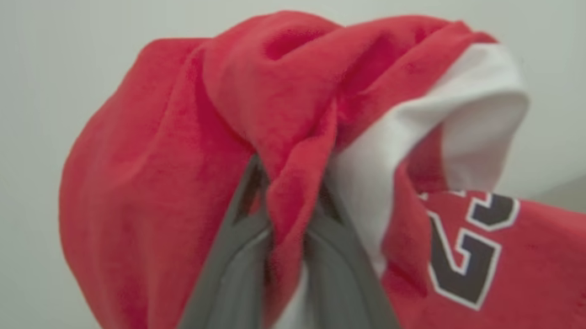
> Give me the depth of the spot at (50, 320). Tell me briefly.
Close to 49.9 centimetres.
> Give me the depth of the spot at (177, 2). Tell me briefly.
Close to 43.0 centimetres.
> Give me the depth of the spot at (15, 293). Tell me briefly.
Close to 47.6 centimetres.
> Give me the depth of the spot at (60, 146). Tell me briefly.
Close to 45.5 centimetres.
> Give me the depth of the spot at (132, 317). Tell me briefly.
Close to 11.4 centimetres.
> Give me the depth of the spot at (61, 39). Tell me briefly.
Close to 40.1 centimetres.
